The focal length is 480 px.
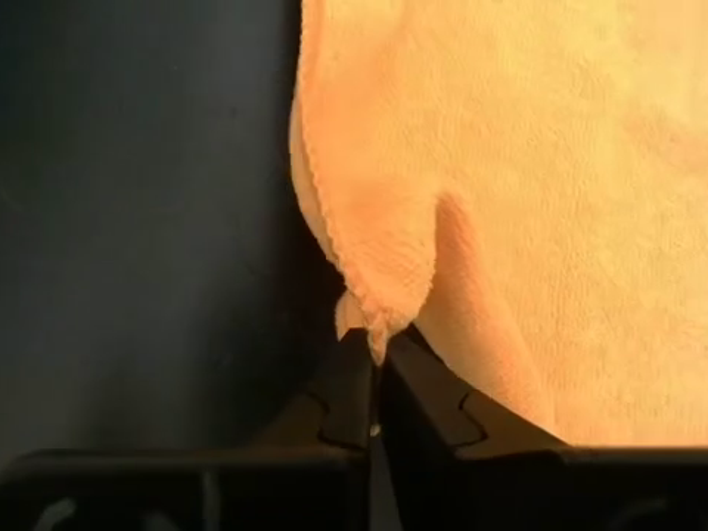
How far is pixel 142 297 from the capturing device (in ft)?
0.437

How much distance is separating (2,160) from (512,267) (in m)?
0.154

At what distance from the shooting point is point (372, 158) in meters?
0.143

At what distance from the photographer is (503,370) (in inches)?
5.49

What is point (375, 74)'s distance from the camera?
0.493ft

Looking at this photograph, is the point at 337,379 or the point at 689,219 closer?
the point at 337,379

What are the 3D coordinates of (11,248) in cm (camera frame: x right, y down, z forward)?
(-9.6, -0.5, 12.7)

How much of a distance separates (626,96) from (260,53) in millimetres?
129

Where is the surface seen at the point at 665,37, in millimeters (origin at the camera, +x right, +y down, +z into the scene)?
(116, -85, 184)

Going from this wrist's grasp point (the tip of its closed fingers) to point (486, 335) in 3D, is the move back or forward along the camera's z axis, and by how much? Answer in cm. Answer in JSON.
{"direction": "forward", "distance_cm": 3.0}

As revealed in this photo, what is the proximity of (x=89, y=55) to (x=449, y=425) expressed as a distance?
0.148m

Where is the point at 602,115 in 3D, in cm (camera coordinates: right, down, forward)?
(8.6, -5.2, 17.0)

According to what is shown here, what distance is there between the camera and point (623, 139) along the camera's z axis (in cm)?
17.0

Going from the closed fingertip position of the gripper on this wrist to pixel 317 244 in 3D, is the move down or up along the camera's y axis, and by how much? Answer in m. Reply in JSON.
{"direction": "up", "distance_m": 0.027}

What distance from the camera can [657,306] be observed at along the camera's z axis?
16.2cm

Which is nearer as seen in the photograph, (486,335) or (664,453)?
(664,453)

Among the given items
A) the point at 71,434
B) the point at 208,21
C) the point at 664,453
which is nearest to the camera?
the point at 664,453

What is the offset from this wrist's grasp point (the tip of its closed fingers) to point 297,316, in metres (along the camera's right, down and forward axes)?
(-0.022, -0.005, 0.033)

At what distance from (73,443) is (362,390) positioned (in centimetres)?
9.5

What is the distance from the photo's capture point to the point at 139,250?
13.5cm

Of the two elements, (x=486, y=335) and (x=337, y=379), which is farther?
(x=486, y=335)

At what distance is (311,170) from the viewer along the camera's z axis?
0.135 metres

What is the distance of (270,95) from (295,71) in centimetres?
1.2

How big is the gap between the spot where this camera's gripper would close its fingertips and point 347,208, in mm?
44

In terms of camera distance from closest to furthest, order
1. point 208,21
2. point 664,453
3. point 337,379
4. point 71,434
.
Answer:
1. point 664,453
2. point 337,379
3. point 71,434
4. point 208,21

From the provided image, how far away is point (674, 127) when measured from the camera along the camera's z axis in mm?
176
